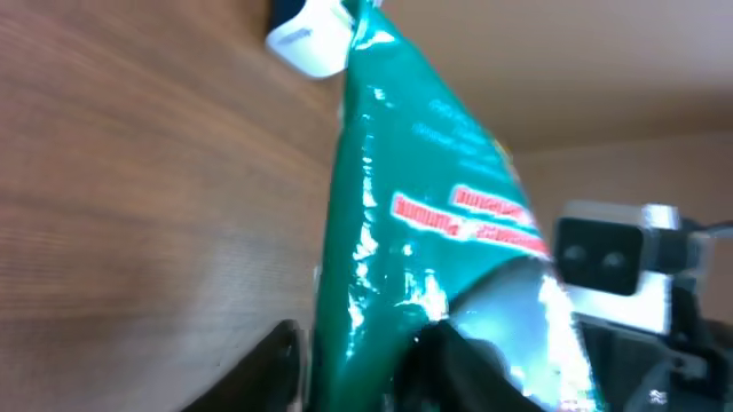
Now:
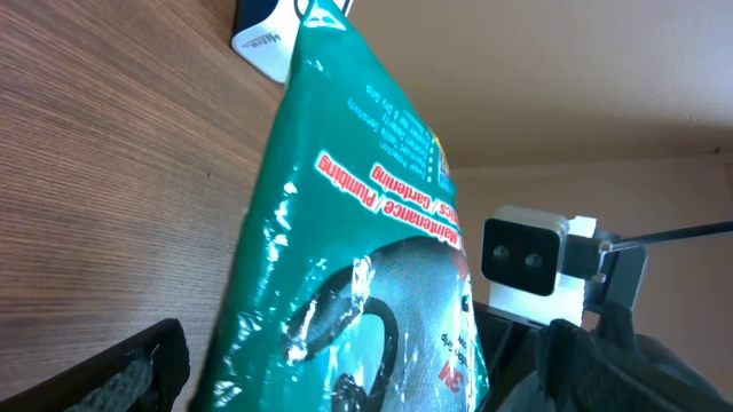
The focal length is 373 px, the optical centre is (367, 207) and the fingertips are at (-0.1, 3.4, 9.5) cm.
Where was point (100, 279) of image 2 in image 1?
[158, 277]
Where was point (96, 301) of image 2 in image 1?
[156, 297]
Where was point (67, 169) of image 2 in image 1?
[124, 174]
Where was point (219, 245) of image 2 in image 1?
[265, 241]
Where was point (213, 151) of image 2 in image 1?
[254, 151]
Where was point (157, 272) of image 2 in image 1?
[209, 269]
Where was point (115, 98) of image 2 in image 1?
[162, 103]
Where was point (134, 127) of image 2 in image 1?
[181, 130]
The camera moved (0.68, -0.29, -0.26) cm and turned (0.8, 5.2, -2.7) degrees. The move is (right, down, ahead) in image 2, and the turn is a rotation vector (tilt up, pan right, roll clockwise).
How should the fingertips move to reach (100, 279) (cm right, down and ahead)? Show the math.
Same point in image 1: (158, 277)
Lens distortion: small
Corrected for the turn = (158, 277) rotated by (-0.8, -5.2, 2.7) degrees = (107, 275)
Shift in x = 107 − 100 = 7 px, too small to triangulate
Depth by eye ≈ 22.5 cm
Right of the camera ≈ -16.3 cm
Down from the camera ≈ 4.4 cm
From the fingertips = (right, down, depth) − fingertips = (-16.3, 4.4, 22.5) − (-0.1, 3.4, 9.5) = (-16.2, 1.0, 13.0) cm
If I closed now, would that point be between the fingertips? no
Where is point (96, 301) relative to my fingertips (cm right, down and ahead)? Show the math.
Same point in image 1: (156, 297)
Lens distortion: small
Corrected for the turn = (156, 297) rotated by (-0.8, -5.2, 2.7) degrees = (103, 297)
Shift in x = 103 − 96 = 7 px, too small to triangulate
Depth by eye ≈ 22.2 cm
Right of the camera ≈ -16.3 cm
Down from the camera ≈ 5.7 cm
From the fingertips = (right, down, depth) − fingertips = (-16.3, 5.7, 22.2) − (-0.1, 3.4, 9.5) = (-16.2, 2.3, 12.7) cm
If I closed now, would that point be between the fingertips? no
